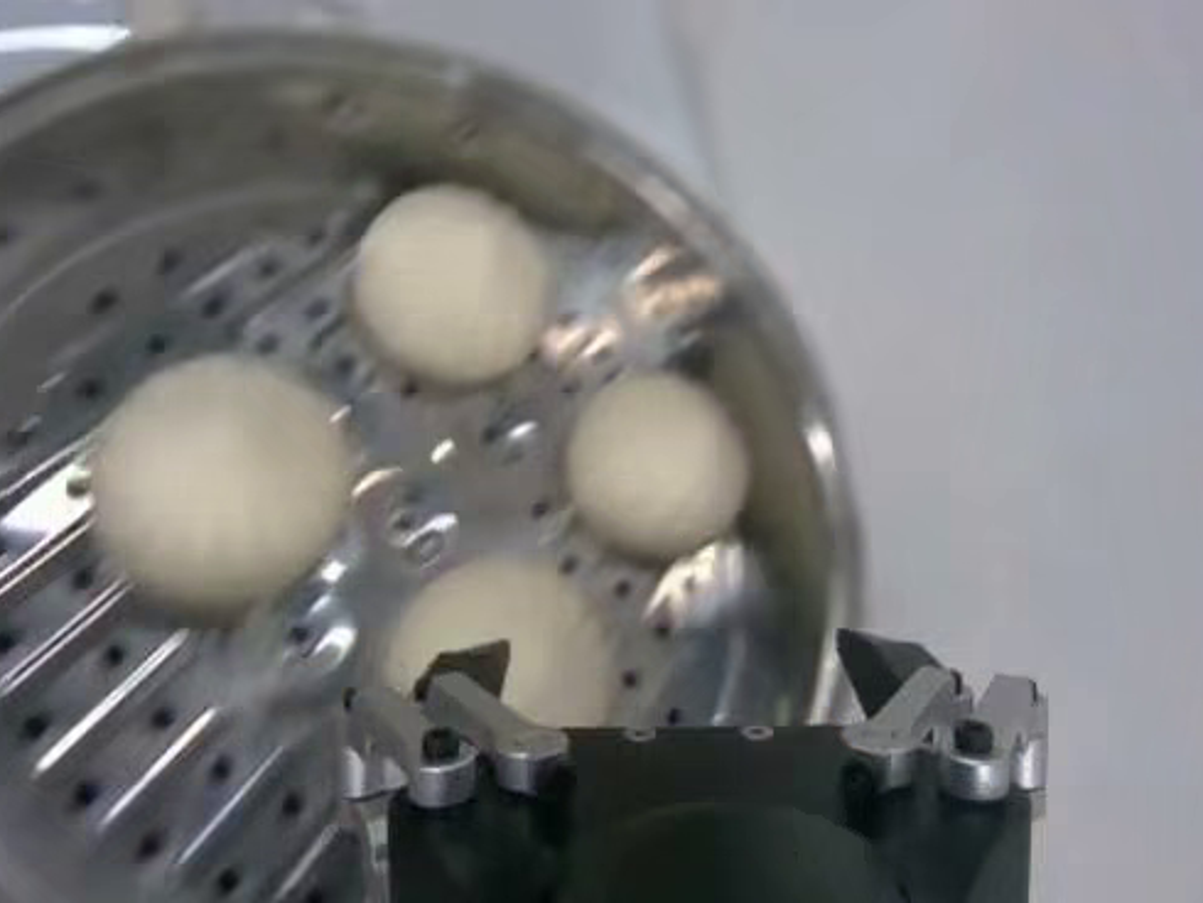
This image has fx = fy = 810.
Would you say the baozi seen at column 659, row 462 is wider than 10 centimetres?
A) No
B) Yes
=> A
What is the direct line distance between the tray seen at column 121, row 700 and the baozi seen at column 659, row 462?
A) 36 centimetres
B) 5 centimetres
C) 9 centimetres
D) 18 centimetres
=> D
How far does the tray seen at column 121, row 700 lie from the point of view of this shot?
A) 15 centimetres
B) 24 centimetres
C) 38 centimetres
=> B
